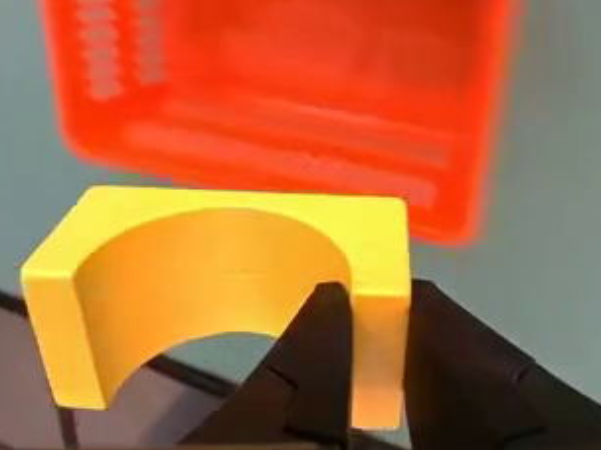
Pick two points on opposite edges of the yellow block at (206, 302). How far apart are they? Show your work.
True size ≈ 5.9 cm
Opposite edges: (25, 293), (408, 314)
Apparent size = √((408 - 25)² + (314 - 293)²) = 384 px
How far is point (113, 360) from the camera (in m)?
0.114
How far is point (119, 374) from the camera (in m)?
0.116
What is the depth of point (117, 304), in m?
0.111
